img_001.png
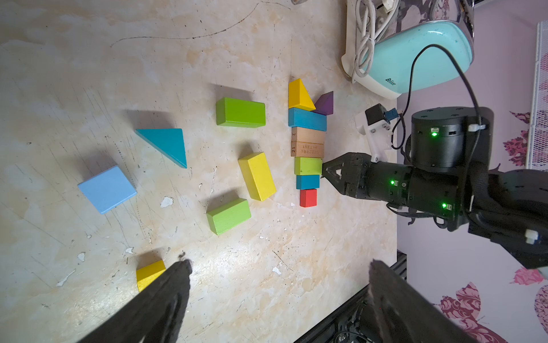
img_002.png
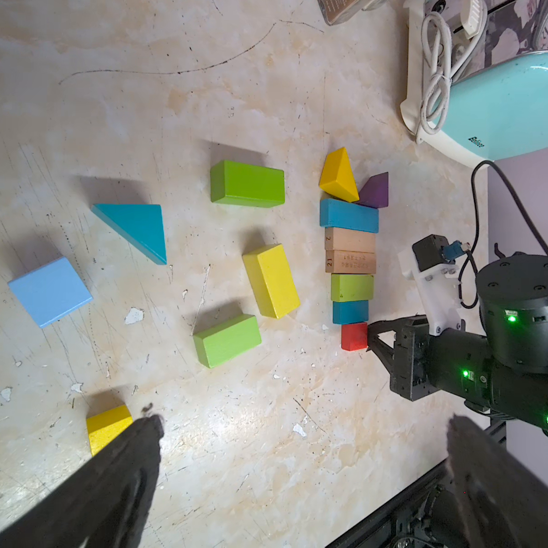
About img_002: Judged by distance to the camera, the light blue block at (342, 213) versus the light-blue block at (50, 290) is farther.
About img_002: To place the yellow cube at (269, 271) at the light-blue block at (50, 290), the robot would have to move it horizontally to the left in the image.
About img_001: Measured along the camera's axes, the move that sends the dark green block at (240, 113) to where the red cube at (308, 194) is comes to 4.2 inches right, 4.5 inches down and 4.0 inches forward.
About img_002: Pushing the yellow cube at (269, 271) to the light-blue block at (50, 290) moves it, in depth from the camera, closer
